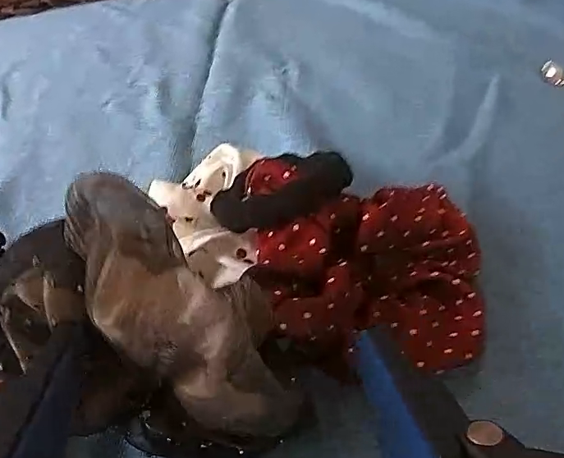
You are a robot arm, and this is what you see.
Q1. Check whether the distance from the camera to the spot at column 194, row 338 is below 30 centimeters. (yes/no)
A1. Yes

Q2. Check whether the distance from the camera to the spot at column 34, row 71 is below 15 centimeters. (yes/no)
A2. No

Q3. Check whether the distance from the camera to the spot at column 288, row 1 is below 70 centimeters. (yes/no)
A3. Yes

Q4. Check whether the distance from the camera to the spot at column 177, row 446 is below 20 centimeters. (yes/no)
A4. Yes

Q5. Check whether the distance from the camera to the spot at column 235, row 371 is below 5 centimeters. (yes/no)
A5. No

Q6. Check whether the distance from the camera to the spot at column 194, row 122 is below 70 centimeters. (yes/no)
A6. Yes

